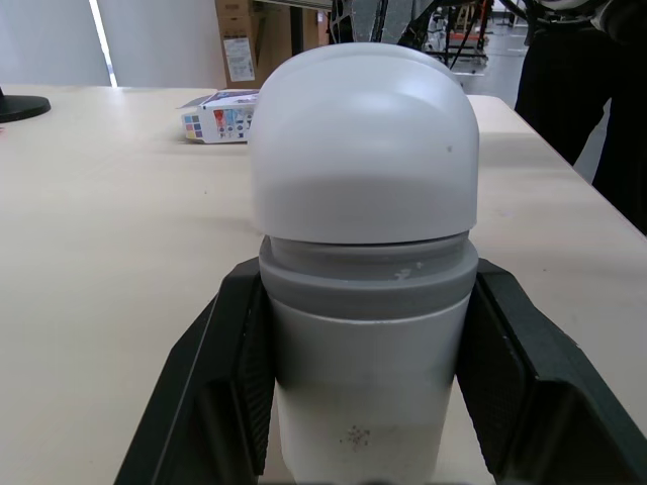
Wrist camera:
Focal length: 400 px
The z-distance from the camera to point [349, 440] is 3.1 in.
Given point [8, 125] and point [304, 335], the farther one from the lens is point [8, 125].
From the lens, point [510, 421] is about 2.5 in away.
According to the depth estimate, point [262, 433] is 2.8 in from the camera.
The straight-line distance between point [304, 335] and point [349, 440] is 1.0 in.
